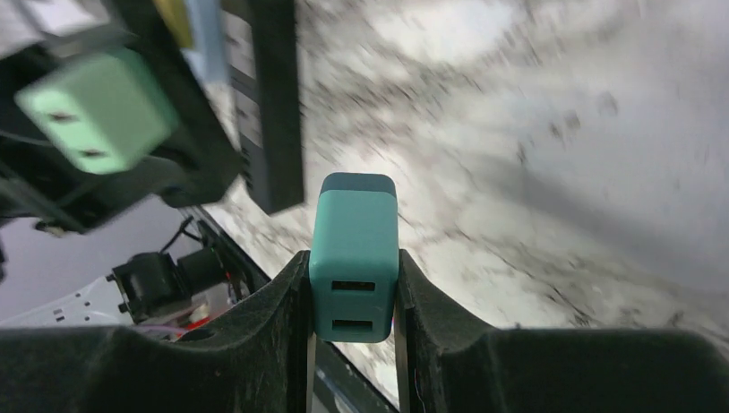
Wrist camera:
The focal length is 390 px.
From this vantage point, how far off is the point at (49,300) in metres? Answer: Looks like 0.736 metres.
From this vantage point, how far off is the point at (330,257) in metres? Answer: Looks like 0.111 metres.
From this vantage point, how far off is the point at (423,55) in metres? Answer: Looks like 0.173 metres.
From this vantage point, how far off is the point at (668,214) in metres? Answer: Looks like 0.119 metres.
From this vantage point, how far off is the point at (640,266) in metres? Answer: Looks like 0.131 metres.
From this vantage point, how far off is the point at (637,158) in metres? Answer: Looks like 0.121 metres.
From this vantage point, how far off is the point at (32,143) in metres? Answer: Estimated at 0.217 metres.
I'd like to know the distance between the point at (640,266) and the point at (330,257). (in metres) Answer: 0.107 metres
